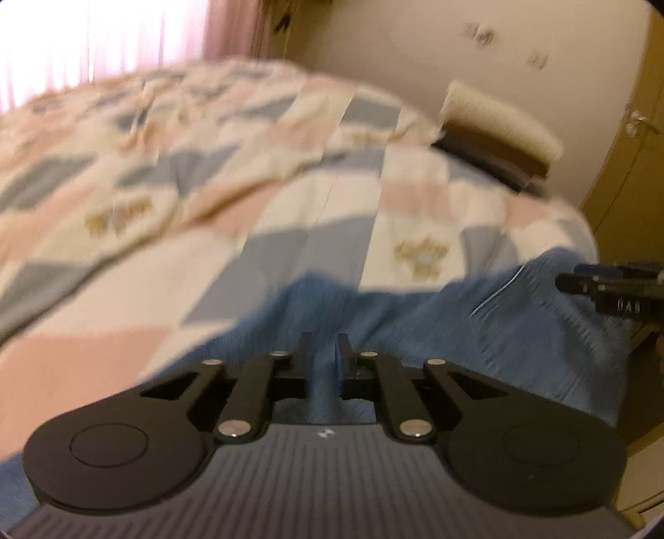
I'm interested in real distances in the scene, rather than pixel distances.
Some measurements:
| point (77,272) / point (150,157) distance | 227 millimeters. |
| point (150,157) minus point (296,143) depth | -118 millimeters. |
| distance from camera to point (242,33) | 1462 millimeters. |
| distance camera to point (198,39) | 1338 millimeters. |
